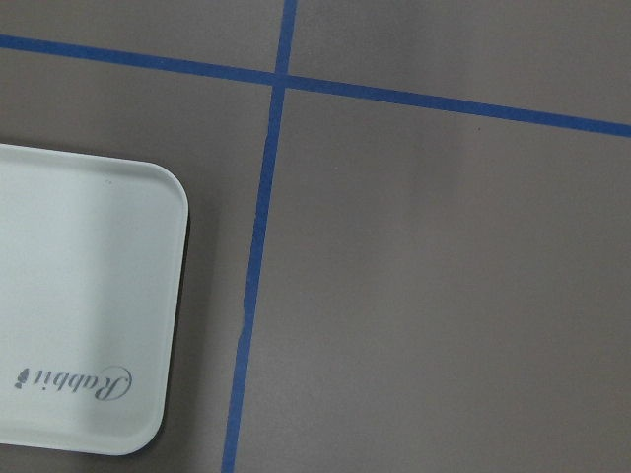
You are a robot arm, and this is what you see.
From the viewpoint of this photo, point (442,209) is three hundred sixty-nine millimetres away.
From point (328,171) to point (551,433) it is two hundred eighty-four millimetres.
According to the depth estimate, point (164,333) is three hundred fifty-seven millimetres from the camera.
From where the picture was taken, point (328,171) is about three hundred sixty-four millimetres away.
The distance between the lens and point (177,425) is three hundred sixty-one millimetres.
